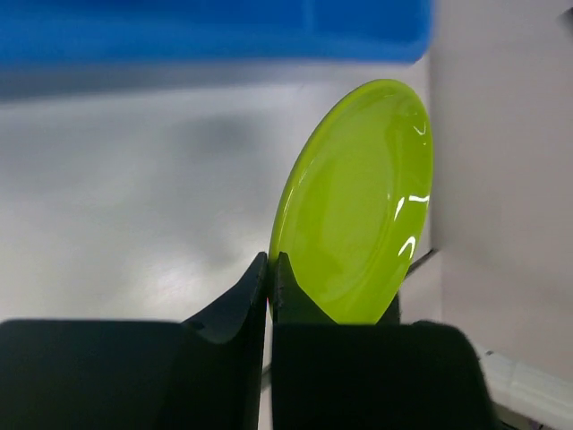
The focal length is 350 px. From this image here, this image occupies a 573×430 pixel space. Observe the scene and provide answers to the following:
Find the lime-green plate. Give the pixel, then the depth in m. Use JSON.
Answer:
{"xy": [358, 206], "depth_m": 0.201}

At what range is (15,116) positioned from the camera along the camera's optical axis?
9.75 inches

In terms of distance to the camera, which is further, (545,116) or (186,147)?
(545,116)

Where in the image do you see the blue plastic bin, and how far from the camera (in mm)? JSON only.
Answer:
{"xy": [215, 31], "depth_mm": 193}

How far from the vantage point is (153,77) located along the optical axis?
1.019ft

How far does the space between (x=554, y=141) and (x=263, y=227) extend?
20.49 inches

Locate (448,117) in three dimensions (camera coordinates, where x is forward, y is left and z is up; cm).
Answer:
(68.8, -31.8, 19.8)

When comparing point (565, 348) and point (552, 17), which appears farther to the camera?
point (565, 348)

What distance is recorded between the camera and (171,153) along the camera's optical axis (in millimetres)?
331

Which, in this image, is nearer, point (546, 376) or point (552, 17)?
point (546, 376)

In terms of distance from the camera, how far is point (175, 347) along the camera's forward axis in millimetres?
33

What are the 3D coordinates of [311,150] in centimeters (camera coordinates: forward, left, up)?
(15.1, -1.1, 2.9)

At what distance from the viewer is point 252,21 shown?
371 millimetres

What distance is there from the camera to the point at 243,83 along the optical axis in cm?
37.7

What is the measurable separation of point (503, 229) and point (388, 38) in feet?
1.602

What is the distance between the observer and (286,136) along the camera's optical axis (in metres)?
0.429

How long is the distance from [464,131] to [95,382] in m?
0.760

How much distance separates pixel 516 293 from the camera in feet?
2.289

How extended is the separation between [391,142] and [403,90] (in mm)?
31
